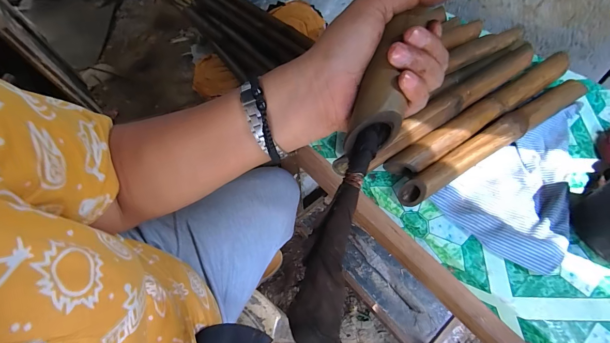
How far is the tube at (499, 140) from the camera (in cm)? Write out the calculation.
Endpoints: (399, 202), (581, 82)
True span ≈ 29.9 cm
Span in pixels = √((581 - 399)² + (202 - 82)²) = 218 px
Focal length ≈ 300 px
Depth = focal length × true span / span in pixels = 300 × 29.9 / 218 = 41.1 cm
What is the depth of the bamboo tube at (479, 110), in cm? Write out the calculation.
Endpoints: (394, 172), (569, 59)
True span ≈ 29.3 cm
Span in pixels = √((569 - 394)² + (172 - 59)²) = 208 px
Depth = focal length × true span / span in pixels = 300 × 29.3 / 208 = 42.3 cm
